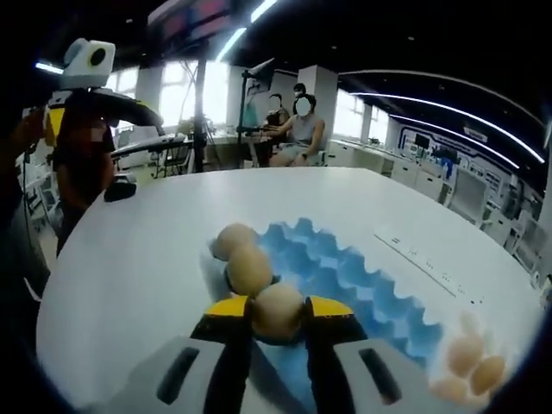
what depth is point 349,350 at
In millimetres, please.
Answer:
Its depth is about 50 millimetres.
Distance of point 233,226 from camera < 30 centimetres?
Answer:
Yes.
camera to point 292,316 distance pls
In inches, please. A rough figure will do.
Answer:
Roughly 4 inches.
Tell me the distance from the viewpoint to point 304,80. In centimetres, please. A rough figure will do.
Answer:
Looks like 355 centimetres.
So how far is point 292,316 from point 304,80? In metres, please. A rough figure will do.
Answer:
roughly 4.82 metres
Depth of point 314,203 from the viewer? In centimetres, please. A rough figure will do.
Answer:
Its depth is about 40 centimetres.
